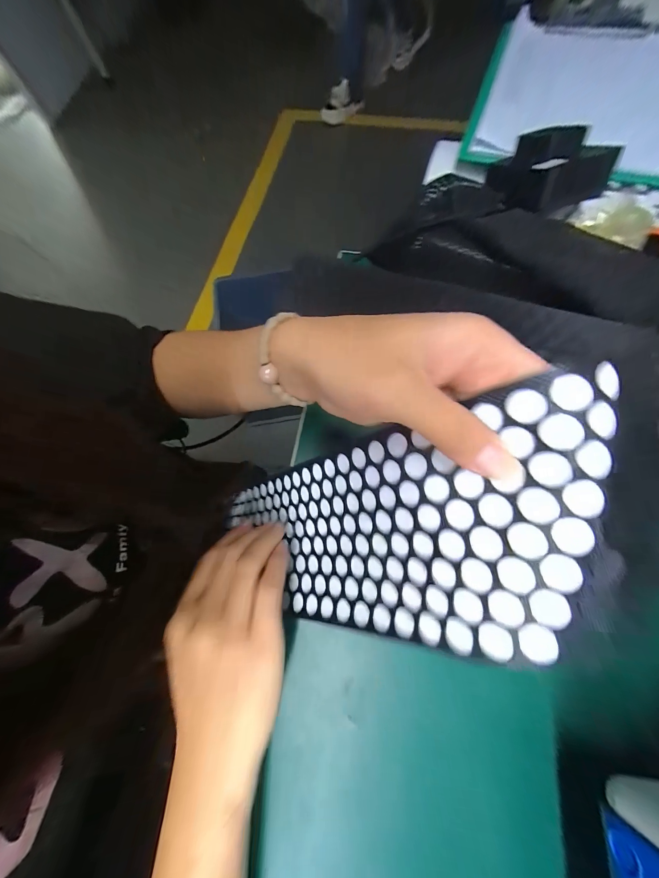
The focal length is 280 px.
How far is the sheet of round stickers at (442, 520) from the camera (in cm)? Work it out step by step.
Edge pixels: (230, 513), (605, 513)
Physical size ≈ 22.5 cm
Size in the image = 605 - 230 = 375 px
Depth = focal length * physical size / size in the image = 280 * 22.5 / 375 = 16.8 cm
